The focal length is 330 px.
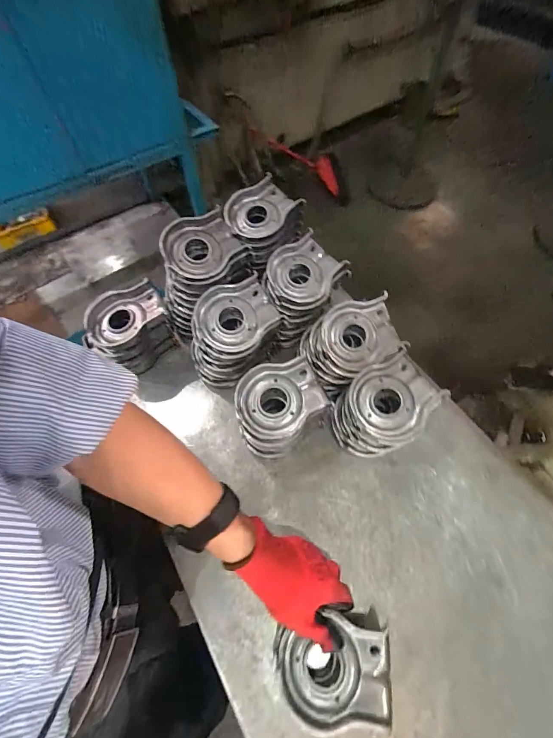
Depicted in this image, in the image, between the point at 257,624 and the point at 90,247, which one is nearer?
the point at 257,624

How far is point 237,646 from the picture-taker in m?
0.420

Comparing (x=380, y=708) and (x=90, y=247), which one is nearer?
(x=380, y=708)

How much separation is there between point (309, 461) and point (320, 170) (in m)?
2.054

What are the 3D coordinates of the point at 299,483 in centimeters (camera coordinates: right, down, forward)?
(3.6, 17.5, 51.1)

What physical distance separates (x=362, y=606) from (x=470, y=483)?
24.0 cm

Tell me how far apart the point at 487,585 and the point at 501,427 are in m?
0.896

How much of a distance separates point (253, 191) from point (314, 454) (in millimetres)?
467

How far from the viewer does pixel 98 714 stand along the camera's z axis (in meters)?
0.295

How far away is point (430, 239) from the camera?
5.738ft

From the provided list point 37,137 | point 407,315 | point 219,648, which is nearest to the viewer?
point 219,648

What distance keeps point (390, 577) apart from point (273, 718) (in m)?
0.207

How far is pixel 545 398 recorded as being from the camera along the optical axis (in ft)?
3.310

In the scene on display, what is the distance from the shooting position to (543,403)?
3.331ft

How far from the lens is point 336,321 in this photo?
1.676 ft

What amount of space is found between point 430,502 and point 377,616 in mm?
169

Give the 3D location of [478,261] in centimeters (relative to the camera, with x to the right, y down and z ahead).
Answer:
(104.7, -55.8, 167.3)

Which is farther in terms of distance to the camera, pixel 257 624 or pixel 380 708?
pixel 257 624

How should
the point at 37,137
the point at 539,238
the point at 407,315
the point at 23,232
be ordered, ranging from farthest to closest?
the point at 407,315
the point at 23,232
the point at 539,238
the point at 37,137

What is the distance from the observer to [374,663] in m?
0.383

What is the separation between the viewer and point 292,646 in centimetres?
39.9

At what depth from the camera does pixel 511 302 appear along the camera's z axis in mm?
1671

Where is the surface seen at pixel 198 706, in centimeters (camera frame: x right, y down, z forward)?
(-11.5, 50.2, 50.5)
